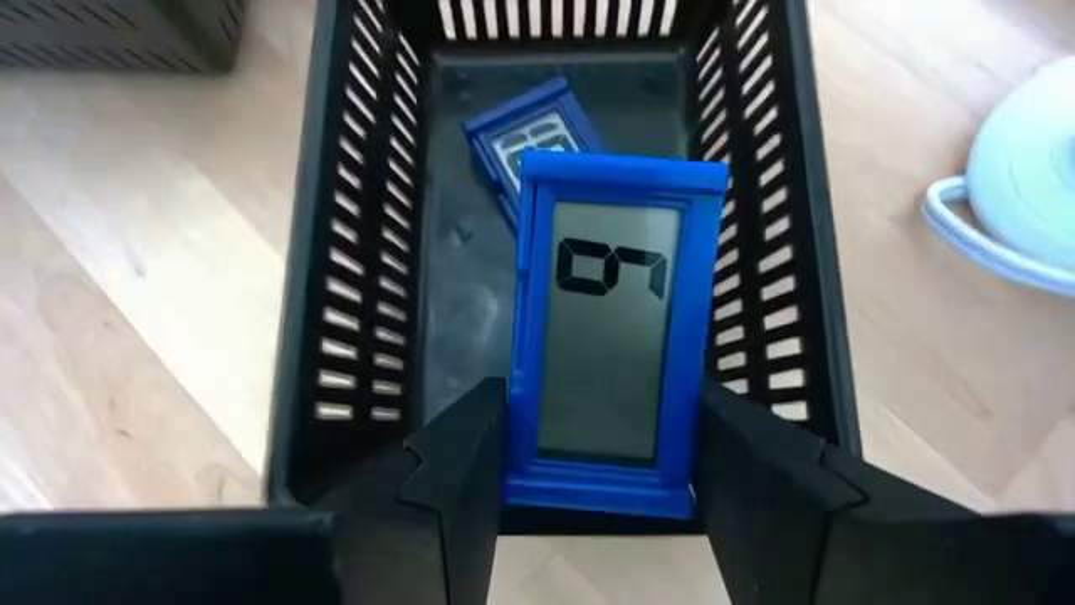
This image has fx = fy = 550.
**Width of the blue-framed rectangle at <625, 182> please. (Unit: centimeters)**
3 cm

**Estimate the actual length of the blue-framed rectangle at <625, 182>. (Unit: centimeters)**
6 cm

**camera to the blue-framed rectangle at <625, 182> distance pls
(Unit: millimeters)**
86 mm

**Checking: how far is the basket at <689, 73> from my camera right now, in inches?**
7 in

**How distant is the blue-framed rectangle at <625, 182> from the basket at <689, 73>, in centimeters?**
12 cm

